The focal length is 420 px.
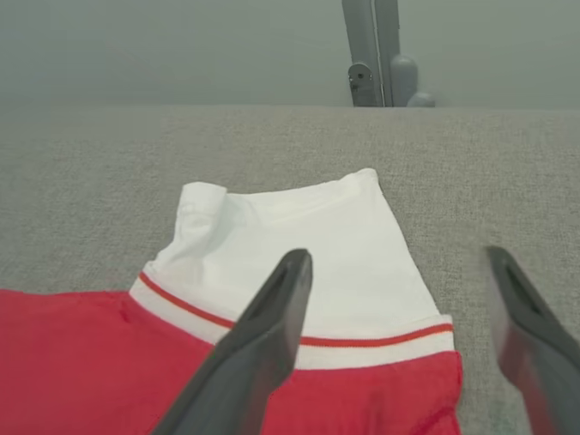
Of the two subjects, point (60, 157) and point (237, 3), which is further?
point (237, 3)

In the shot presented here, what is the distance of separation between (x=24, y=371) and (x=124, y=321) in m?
0.049

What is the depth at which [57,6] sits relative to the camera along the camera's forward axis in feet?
2.140

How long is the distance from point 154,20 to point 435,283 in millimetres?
573

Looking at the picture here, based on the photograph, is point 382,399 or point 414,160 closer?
point 382,399

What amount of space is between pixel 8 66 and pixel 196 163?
2.053 feet

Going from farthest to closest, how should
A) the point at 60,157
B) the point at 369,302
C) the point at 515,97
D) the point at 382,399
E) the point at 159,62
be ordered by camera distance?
the point at 159,62 > the point at 515,97 > the point at 60,157 > the point at 369,302 > the point at 382,399

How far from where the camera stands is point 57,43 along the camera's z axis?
0.702 m

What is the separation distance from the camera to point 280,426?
174 mm

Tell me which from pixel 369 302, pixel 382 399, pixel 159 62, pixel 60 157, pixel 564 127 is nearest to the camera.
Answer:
pixel 382 399

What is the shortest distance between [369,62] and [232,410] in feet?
1.809

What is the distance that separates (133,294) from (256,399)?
0.525ft

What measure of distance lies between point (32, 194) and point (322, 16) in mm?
380

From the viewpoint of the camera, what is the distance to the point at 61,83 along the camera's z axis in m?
0.760

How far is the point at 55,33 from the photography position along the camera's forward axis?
68.9cm

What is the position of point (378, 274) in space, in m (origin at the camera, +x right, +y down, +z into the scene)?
(0.045, 0.029, 0.209)

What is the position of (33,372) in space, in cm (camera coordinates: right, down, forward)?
(-12.0, 7.4, 22.3)

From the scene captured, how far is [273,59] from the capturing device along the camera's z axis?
1.983 feet

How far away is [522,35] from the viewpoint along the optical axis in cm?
46.3

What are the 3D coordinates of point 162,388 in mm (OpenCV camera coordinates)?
(-55, 75, 198)

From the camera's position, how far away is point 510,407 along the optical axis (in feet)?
0.515

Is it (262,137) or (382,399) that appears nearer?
(382,399)

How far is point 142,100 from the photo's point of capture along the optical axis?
0.735 metres
